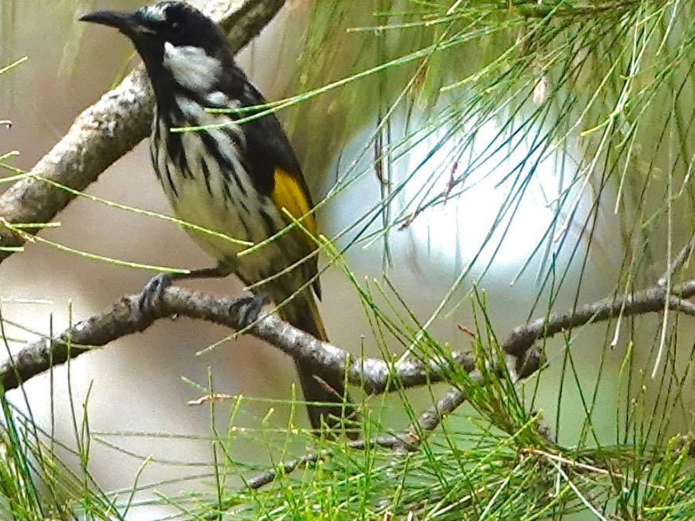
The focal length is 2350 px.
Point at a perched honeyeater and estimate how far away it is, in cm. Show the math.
Position in the image: (229, 174)
Opposite edges: (155, 5), (344, 425)
Size in pixels = sqrt((344 - 155)**2 + (425 - 5)**2) = 461 px
True size ~ 16.5 cm
Depth = focal length * true size / size in pixels = 2350 * 16.5 / 461 = 84.1 cm
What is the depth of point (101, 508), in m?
0.493
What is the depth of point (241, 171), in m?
0.841
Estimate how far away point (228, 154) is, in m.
0.841
